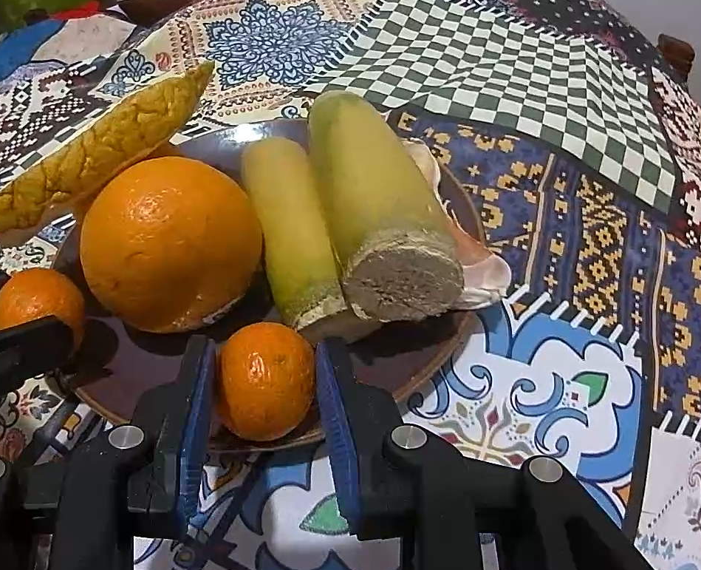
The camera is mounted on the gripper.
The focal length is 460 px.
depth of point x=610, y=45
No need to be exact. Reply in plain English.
I'd estimate 342 millimeters.
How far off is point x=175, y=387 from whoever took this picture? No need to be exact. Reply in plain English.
Somewhere near 92 millimeters.
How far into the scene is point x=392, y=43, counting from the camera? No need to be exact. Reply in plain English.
Close to 335 millimeters.
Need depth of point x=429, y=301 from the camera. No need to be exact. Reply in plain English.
Looks like 131 millimeters.
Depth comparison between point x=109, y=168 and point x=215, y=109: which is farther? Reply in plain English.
I'd go with point x=215, y=109.
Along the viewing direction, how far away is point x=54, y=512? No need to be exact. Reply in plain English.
Around 59 millimeters.
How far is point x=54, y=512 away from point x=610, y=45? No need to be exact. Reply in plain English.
Looks like 490 millimeters.
